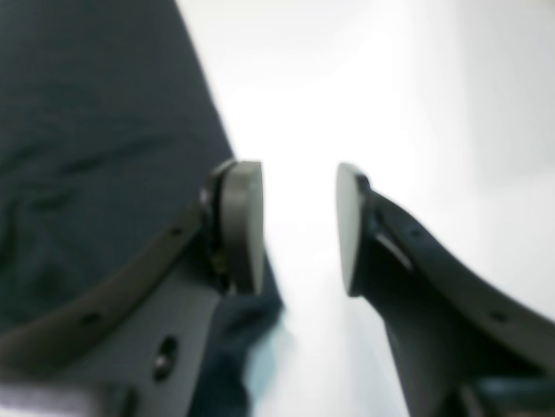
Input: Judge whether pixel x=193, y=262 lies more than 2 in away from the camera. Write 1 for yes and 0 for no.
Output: 1
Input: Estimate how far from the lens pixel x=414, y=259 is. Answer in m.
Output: 0.069 m
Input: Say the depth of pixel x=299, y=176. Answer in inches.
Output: 7.2 in
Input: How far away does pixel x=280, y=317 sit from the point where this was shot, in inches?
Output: 6.3 in
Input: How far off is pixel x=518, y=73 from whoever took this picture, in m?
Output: 0.209 m
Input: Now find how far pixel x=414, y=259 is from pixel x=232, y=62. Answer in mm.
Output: 181 mm
